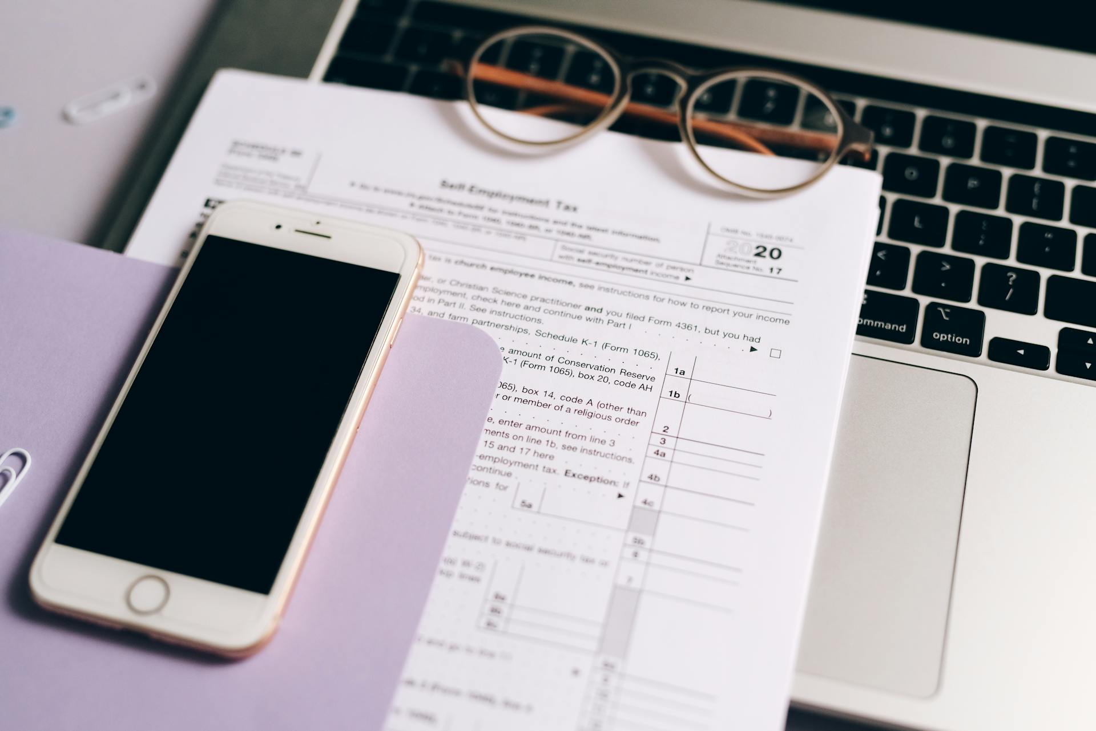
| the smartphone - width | 0.061 meters |
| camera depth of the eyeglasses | 0.330 meters |
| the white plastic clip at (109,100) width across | 0.009 meters |
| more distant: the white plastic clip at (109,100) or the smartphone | the white plastic clip |
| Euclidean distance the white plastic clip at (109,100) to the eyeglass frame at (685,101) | 0.199 meters |
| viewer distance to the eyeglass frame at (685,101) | 0.310 meters |
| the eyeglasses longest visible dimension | 0.134 meters |
